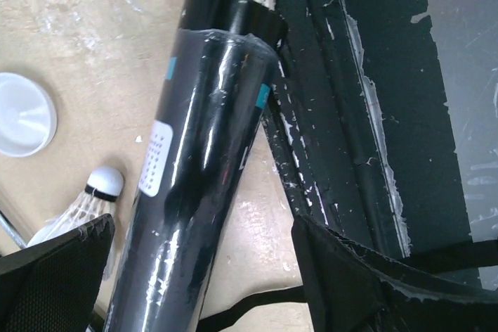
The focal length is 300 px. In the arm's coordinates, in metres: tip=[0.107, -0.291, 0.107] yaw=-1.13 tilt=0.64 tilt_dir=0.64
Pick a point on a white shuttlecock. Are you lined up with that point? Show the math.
White shuttlecock: at (93, 204)
Where the gripper would land if lowered straight down: (220, 201)
Error right in the image ≈ -0.102 m
Error up in the image ≈ -0.016 m
Image right, in the arm's axes = (cos(yaw), sin(yaw)) = (cos(-1.13), sin(-1.13)) = (0.427, -0.904)
Image up, in the arm's axes = (-sin(yaw), cos(yaw)) = (0.904, 0.427)
Move = error right · image right + error up · image up = -0.102 · (0.427, -0.904) + (-0.016) · (0.904, 0.427) = (-0.058, 0.085) m
Target = tip + move = (0.107, -0.291) + (-0.058, 0.085) = (0.049, -0.206) m
Length of the move = √((-0.058)² + 0.085²) = 0.103 m
Lined up (within 0.02 m)? 0.103 ≥ 0.02, so no
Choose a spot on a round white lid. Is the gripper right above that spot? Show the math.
Round white lid: at (13, 105)
Where the gripper would land if lowered straight down: (220, 201)
Error right in the image ≈ -0.178 m
Error up in the image ≈ 0.058 m
Image right, in the arm's axes = (cos(yaw), sin(yaw)) = (cos(-1.13), sin(-1.13)) = (0.427, -0.904)
Image up, in the arm's axes = (-sin(yaw), cos(yaw)) = (0.904, 0.427)
Move = error right · image right + error up · image up = -0.178 · (0.427, -0.904) + 0.058 · (0.904, 0.427) = (-0.024, 0.186) m
Target = tip + move = (0.107, -0.291) + (-0.024, 0.186) = (0.083, -0.105) m
Length of the move = √((-0.024)² + 0.186²) = 0.188 m
Lined up (within 0.02 m)? 0.188 ≥ 0.02, so no
